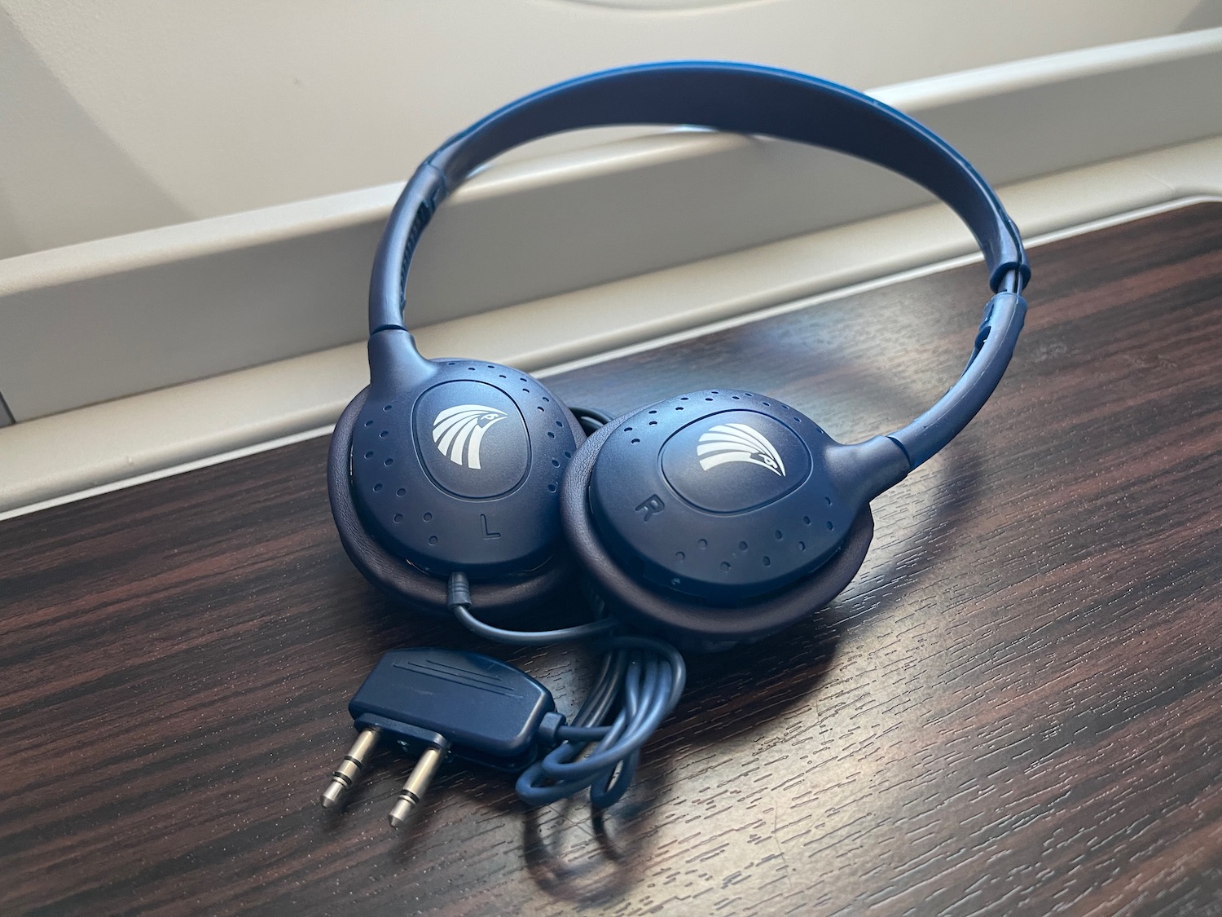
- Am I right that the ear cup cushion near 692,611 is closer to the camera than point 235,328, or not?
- Yes.
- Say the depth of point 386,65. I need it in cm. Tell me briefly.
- Along the camera's viewing axis, point 386,65 is 43.0 centimeters out.
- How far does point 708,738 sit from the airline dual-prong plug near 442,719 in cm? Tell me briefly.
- Straight-line distance, the airline dual-prong plug near 442,719 to point 708,738: 5.6 centimeters.
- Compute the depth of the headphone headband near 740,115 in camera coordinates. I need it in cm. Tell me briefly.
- The camera is separated from the headphone headband near 740,115 by 37.9 centimeters.
